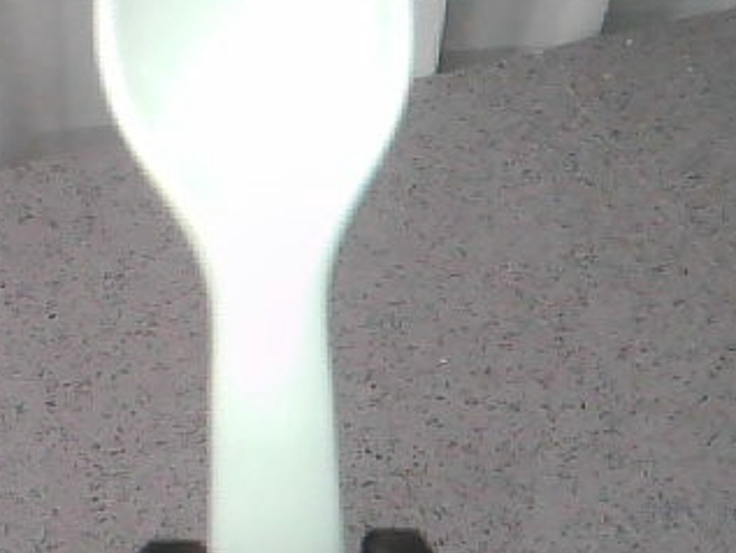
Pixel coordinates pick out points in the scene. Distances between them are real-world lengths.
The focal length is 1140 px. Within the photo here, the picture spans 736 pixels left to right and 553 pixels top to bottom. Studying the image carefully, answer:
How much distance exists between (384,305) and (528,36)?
251mm

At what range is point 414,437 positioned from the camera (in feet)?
1.732

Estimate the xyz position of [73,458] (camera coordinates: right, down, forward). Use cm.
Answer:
(-13.2, 8.2, 50.5)

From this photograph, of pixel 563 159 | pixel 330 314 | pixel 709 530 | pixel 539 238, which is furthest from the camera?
pixel 563 159

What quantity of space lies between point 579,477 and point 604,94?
282 millimetres

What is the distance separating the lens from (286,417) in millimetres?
123

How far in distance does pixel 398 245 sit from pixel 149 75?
0.465 m

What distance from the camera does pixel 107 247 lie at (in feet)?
1.957

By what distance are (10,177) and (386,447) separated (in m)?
0.266

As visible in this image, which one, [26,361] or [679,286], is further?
[679,286]

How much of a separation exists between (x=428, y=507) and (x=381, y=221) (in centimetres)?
17.8

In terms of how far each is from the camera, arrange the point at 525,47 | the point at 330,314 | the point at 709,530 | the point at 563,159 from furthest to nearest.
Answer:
1. the point at 525,47
2. the point at 563,159
3. the point at 330,314
4. the point at 709,530

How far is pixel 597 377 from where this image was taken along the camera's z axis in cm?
56.1

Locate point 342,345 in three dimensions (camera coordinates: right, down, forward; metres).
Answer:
(-0.012, 0.033, 0.560)

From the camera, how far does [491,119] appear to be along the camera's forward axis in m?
0.692

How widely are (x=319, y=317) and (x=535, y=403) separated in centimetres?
42.7

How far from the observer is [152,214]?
613 millimetres

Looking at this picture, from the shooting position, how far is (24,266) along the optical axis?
1.911 ft

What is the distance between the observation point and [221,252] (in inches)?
5.37

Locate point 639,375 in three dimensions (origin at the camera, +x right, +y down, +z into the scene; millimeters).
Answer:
(129, 48, 564)

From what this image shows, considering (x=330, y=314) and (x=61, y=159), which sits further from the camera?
(x=61, y=159)

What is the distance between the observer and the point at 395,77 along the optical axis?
0.504 ft

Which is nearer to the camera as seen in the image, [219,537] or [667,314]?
[219,537]
